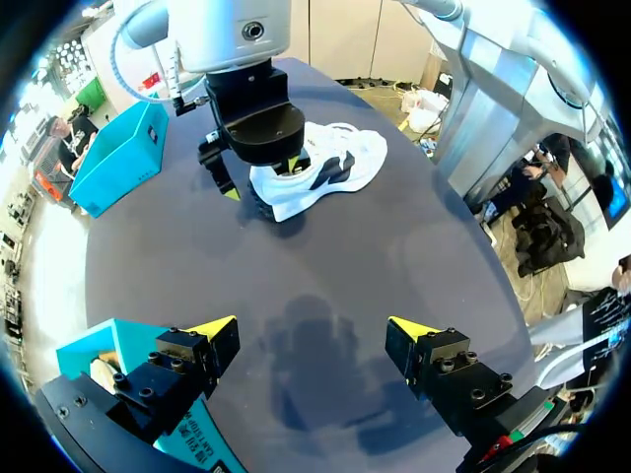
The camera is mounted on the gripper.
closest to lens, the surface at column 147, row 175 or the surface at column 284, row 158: The surface at column 284, row 158.
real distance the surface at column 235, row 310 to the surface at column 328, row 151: 11.2 inches.
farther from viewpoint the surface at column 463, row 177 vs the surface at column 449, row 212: The surface at column 463, row 177.
